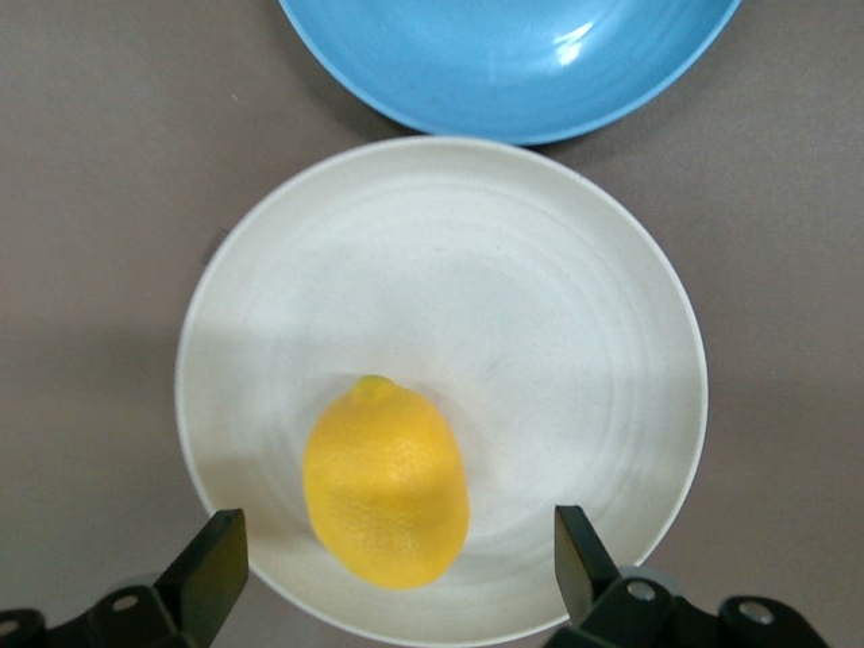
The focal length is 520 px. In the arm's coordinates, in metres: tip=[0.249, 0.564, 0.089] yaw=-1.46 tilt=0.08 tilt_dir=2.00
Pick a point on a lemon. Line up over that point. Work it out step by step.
Lemon: at (388, 483)
Spot straight below the gripper: (408, 488)
Error right in the image ≈ -0.007 m
Error up in the image ≈ 0.003 m
Image right, in the arm's axes = (cos(yaw), sin(yaw)) = (cos(-1.46), sin(-1.46)) = (0.111, -0.994)
Image up, in the arm's axes = (-sin(yaw), cos(yaw)) = (0.994, 0.111)
Move = error right × image right + error up × image up = -0.007 × (0.111, -0.994) + 0.003 × (0.994, 0.111) = (0.002, 0.007) m
Goal = tip + move = (0.249, 0.564) + (0.002, 0.007) = (0.251, 0.571) m
Length of the move = √(0.002² + 0.007²) = 0.007 m
Already lined up (within 0.02 m)? 0.007 < 0.02, so yes
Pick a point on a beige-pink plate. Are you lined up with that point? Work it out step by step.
Beige-pink plate: at (540, 324)
Spot straight below the gripper: (408, 488)
Error right in the image ≈ 0.053 m
Error up in the image ≈ 0.050 m
Image right, in the arm's axes = (cos(yaw), sin(yaw)) = (cos(-1.46), sin(-1.46)) = (0.111, -0.994)
Image up, in the arm's axes = (-sin(yaw), cos(yaw)) = (0.994, 0.111)
Move = error right × image right + error up × image up = 0.053 × (0.111, -0.994) + 0.050 × (0.994, 0.111) = (0.056, -0.047) m
Goal = tip + move = (0.249, 0.564) + (0.056, -0.047) = (0.305, 0.517) m
Length of the move = √(0.056² + (-0.047)²) = 0.073 m
Lined up (within 0.02 m)? 0.073 ≥ 0.02, so no
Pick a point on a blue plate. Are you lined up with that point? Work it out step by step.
Blue plate: at (515, 68)
Spot straight below the gripper: (408, 488)
Error right in the image ≈ 0.041 m
Error up in the image ≈ 0.158 m
Image right, in the arm's axes = (cos(yaw), sin(yaw)) = (cos(-1.46), sin(-1.46)) = (0.111, -0.994)
Image up, in the arm's axes = (-sin(yaw), cos(yaw)) = (0.994, 0.111)
Move = error right × image right + error up × image up = 0.041 × (0.111, -0.994) + 0.158 × (0.994, 0.111) = (0.162, -0.023) m
Goal = tip + move = (0.249, 0.564) + (0.162, -0.023) = (0.411, 0.541) m
Length of the move = √(0.162² + (-0.023)²) = 0.164 m
Lined up (within 0.02 m)? 0.164 ≥ 0.02, so no
